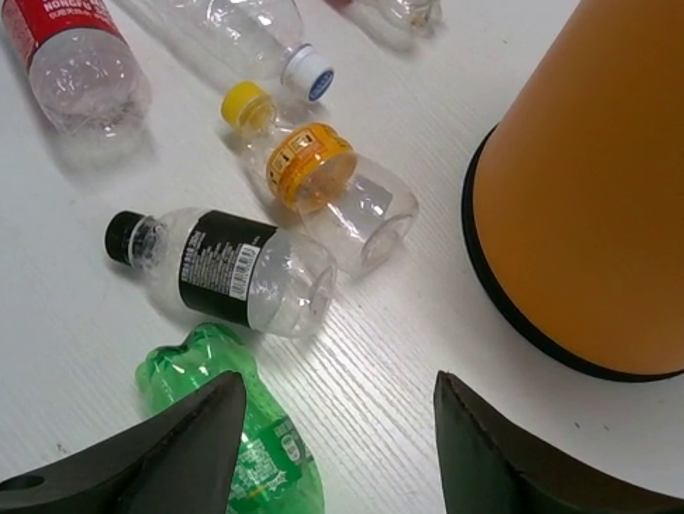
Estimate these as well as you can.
Looking at the image, the red label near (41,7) is positioned relative to the green bottle near (275,507) in this vertical direction: up.
With respect to the black-labelled bottle near (225,266), the fingertips show up on the right side of the frame.
Horizontal move in the image needed to bring the red label to the green bottle near (275,507): right.
Looking at the image, the black-labelled bottle near (225,266) is positioned relative to the red label in this vertical direction: down.
